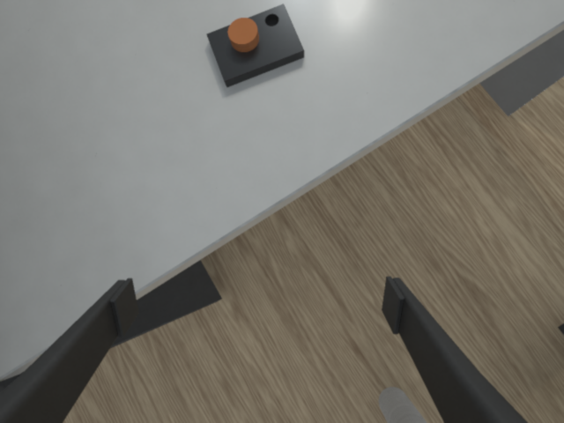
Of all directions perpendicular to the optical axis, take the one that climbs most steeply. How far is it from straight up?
80 deg
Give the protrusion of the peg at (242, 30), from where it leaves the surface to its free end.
1.1 cm
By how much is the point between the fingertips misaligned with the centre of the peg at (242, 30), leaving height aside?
23.7 cm
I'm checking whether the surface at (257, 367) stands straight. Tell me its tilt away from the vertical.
90 deg
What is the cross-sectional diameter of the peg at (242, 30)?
2.9 cm
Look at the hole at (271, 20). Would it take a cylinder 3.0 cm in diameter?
No
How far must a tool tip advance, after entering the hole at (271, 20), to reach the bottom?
0.7 cm
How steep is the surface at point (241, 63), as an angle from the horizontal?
0 deg
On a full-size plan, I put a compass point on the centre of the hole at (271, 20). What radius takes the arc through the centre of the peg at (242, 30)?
3.3 cm
